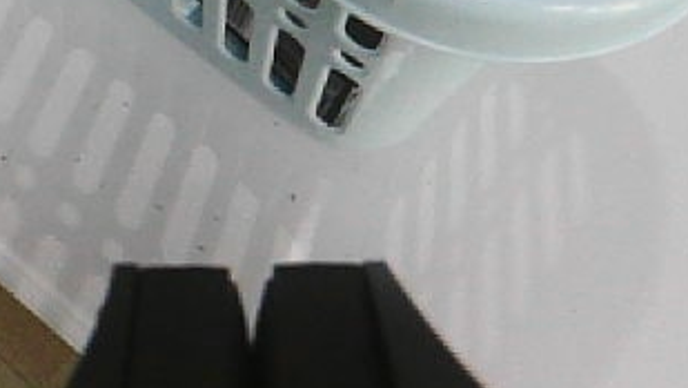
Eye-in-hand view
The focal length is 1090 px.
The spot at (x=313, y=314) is 258 mm above the work surface.
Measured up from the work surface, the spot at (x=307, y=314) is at 258 mm.
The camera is 363 mm above the work surface.
